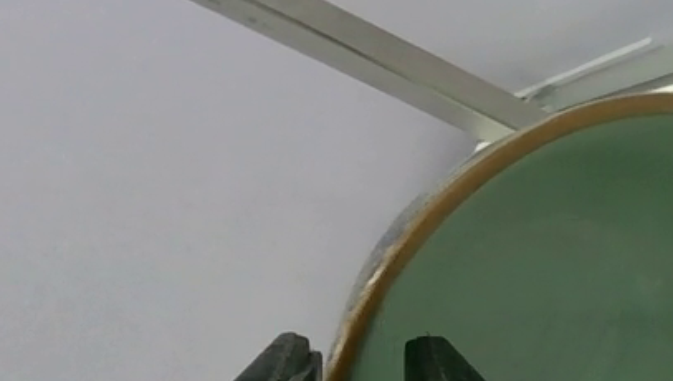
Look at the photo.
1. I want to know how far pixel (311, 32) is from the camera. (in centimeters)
Depth: 20.0 centimeters.
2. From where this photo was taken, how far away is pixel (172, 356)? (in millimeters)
I'd estimate 565 millimeters.
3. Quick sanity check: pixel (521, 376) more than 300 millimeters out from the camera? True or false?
false
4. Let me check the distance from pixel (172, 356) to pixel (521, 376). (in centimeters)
I get 44.9 centimeters.
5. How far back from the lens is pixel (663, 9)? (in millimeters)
Looks like 371 millimeters.
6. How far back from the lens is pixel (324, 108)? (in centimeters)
About 59.7 centimeters from the camera.
